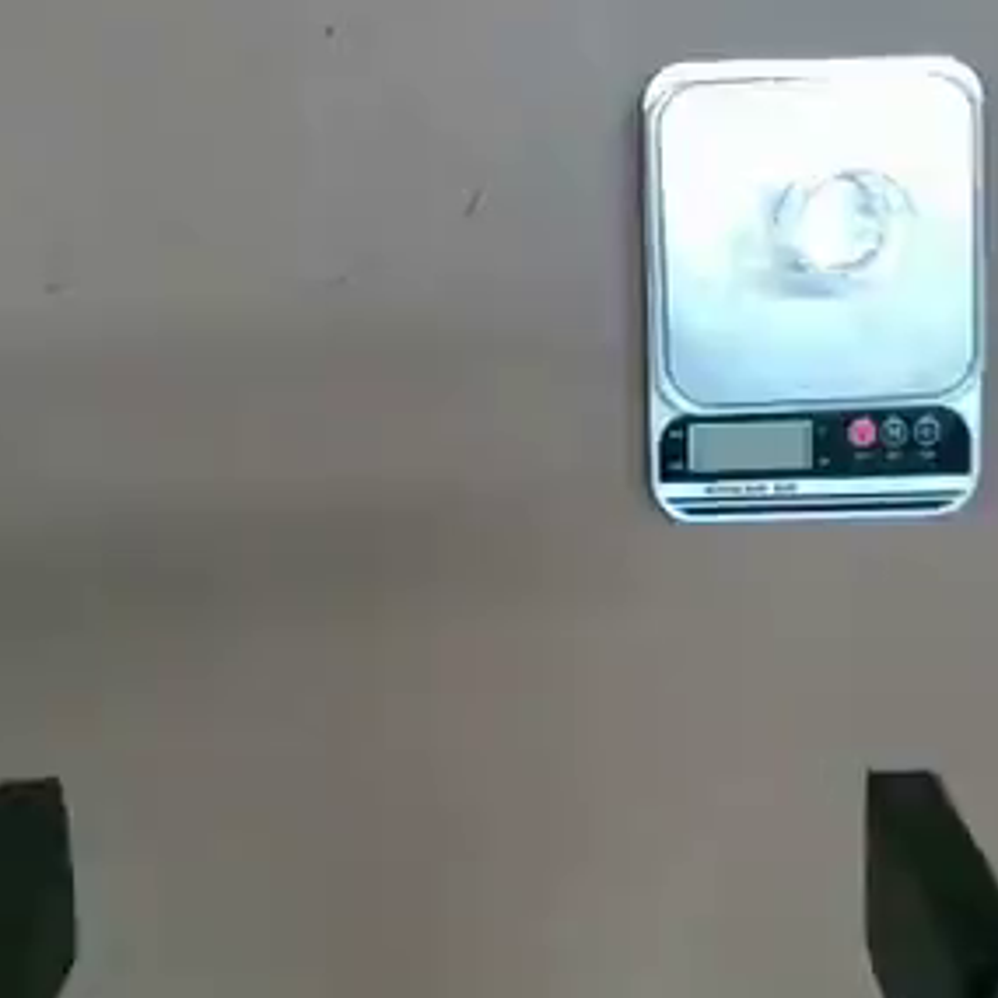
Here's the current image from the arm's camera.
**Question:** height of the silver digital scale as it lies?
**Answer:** I'd say 32 millimetres.

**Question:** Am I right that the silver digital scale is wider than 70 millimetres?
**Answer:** Yes

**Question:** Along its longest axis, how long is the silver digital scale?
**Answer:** Roughly 201 millimetres at its longest.

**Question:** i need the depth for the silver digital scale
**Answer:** Around 579 millimetres.

